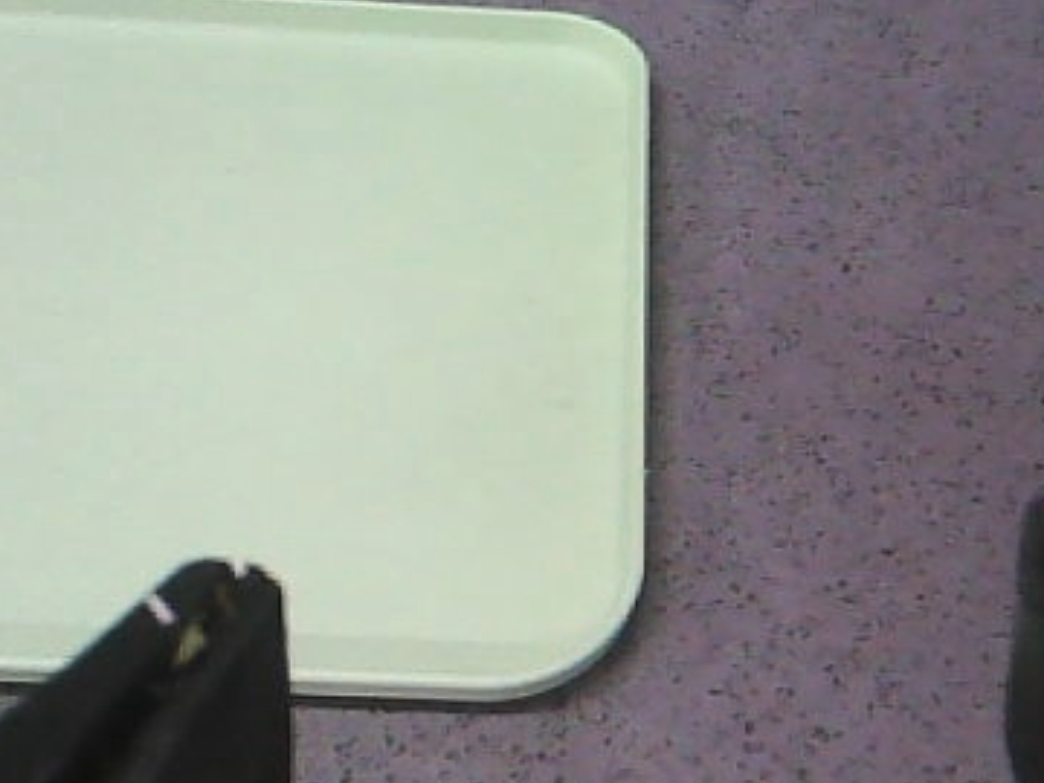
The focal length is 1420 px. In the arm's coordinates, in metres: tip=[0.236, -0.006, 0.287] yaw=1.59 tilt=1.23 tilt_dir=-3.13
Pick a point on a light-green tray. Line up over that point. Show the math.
Light-green tray: pixel (94, 285)
Going straight down, the gripper lands: below the image
Error right in the image ≈ -0.146 m
Error up in the image ≈ 0.231 m
Image right, in the arm's axes = (cos(yaw), sin(yaw)) = (cos(1.59), sin(1.59)) = (-0.019, 1.000)
Image up, in the arm's axes = (-sin(yaw), cos(yaw)) = (-1.000, -0.019)
Move = error right · image right + error up · image up = -0.146 · (-0.019, 1.000) + 0.231 · (-1.000, -0.019) = (-0.228, -0.150) m
Goal = tip + move = (0.236, -0.006) + (-0.228, -0.150) = (0.008, -0.156) m
Distance to move = √((-0.228)² + (-0.150)²) = 0.273 m
Lined up before moving (within 0.02 m)? 0.273 ≥ 0.02, so no
